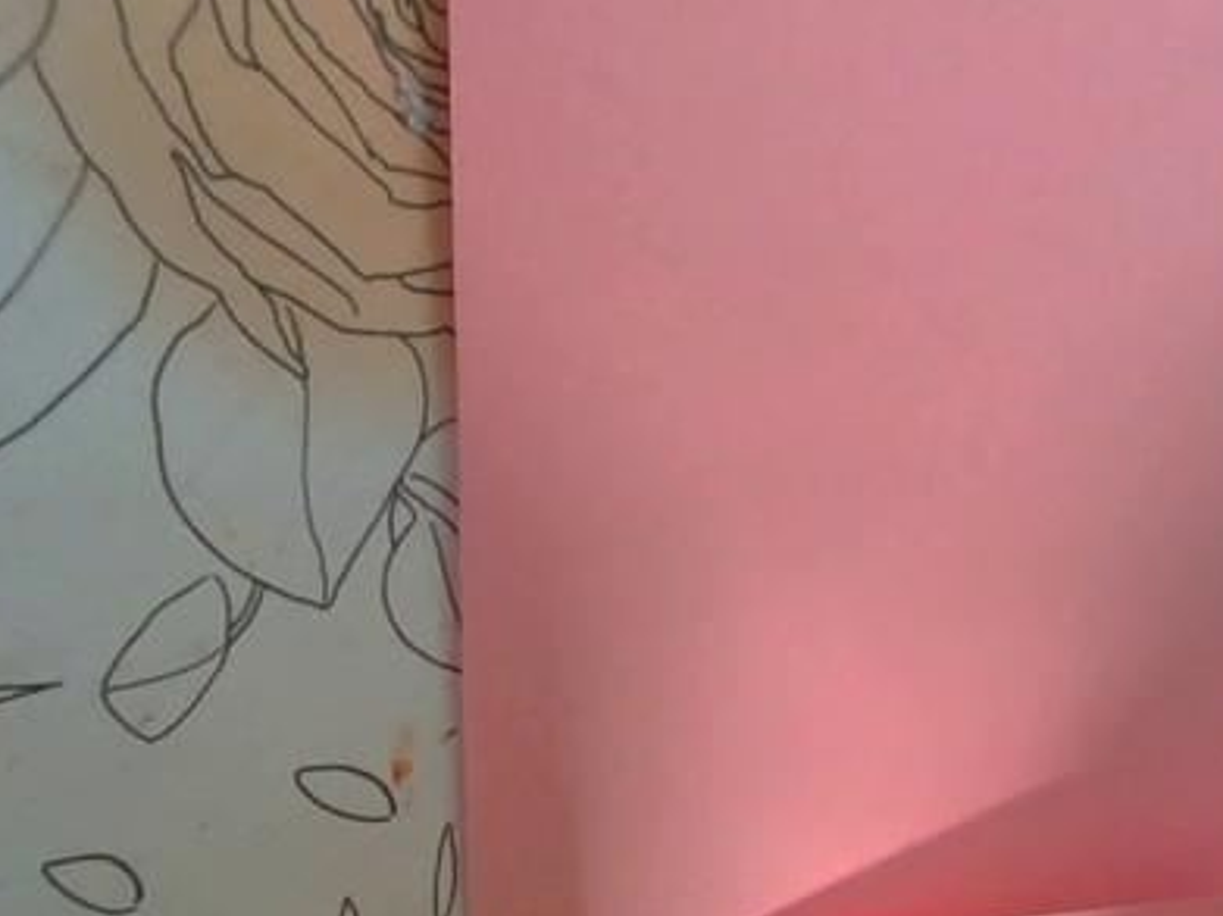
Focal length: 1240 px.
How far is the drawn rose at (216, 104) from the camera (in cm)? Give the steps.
Physical size ≈ 2.0 cm
Edges: (61, 107), (446, 100)
Size in the image = √((446 - 61)² + (107 - 100)²) = 385 px
Distance from the camera = focal length · physical size / size in the image = 1240 · 2.0 / 385 = 6.4 cm
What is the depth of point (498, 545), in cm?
7.7
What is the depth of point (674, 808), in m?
0.090
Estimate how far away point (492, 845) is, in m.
0.084
